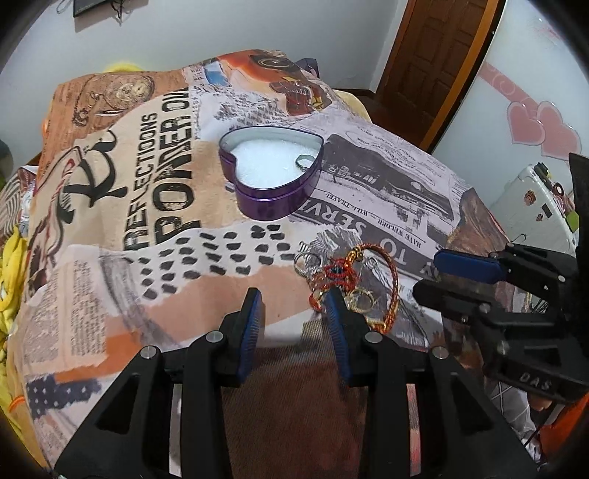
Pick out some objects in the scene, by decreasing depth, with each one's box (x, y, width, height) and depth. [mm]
- yellow cloth: [334, 90, 38, 33]; 467 mm
- purple heart-shaped box: [219, 126, 105, 95]; 173 mm
- red gold bracelet: [309, 243, 90, 91]; 158 mm
- metal ring: [345, 287, 31, 27]; 144 mm

